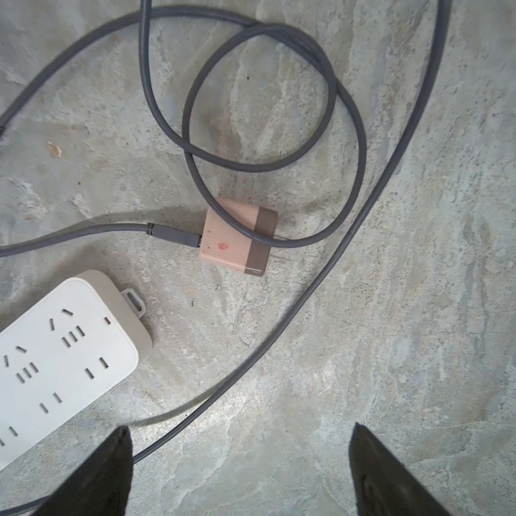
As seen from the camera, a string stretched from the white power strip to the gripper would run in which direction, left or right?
right
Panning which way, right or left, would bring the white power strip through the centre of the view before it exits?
left
